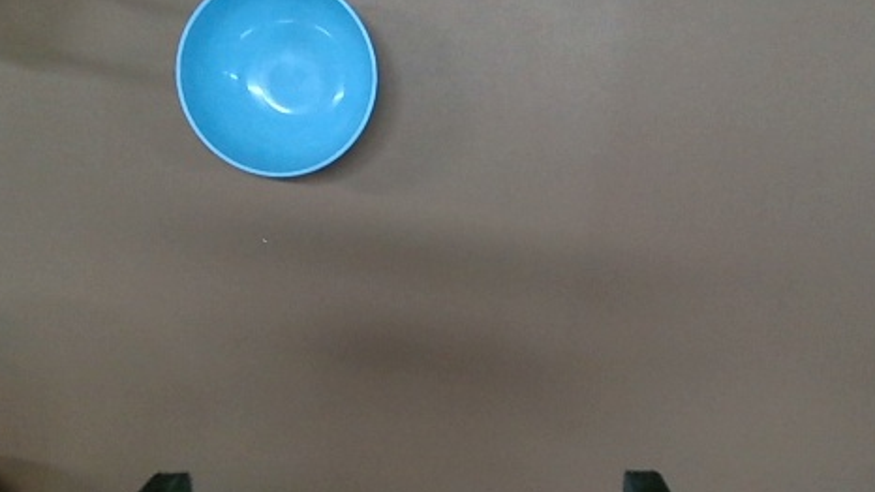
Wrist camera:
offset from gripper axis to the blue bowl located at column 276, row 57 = Left 0.118 meters; up 0.140 meters
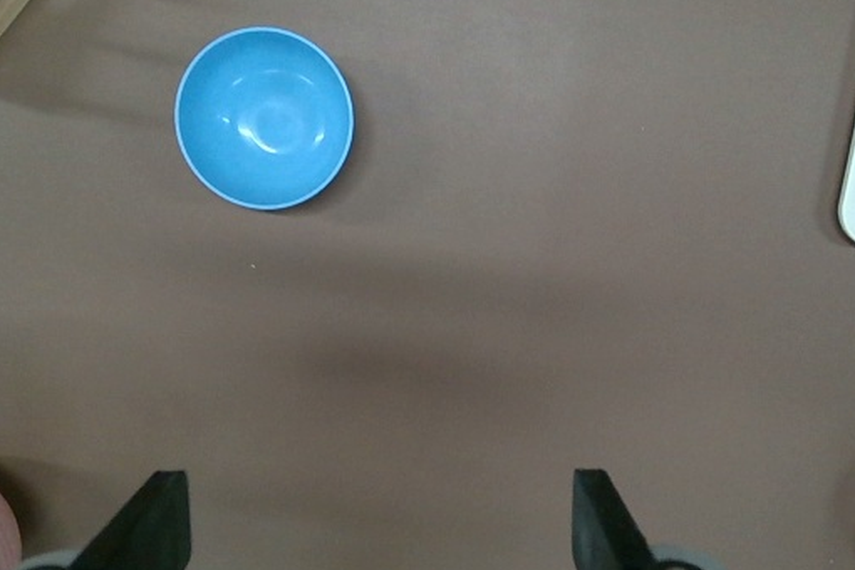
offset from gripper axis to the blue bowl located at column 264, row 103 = Left 0.119 meters; up 0.138 meters
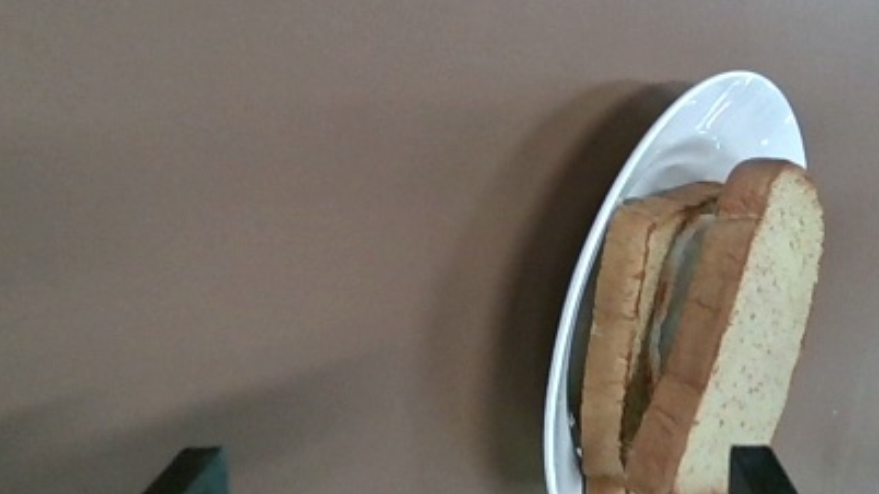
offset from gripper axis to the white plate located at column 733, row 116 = Right 0.098 meters; up 0.055 meters
